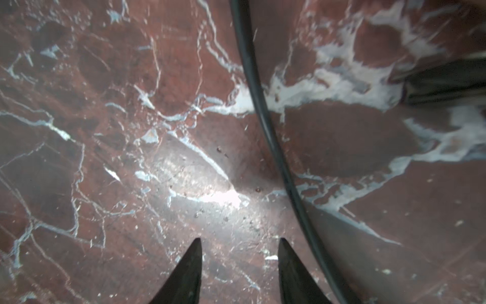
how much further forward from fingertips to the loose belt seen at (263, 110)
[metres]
approx. 0.045 metres

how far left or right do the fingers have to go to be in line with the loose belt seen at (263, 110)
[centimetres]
1.4 centimetres to the right

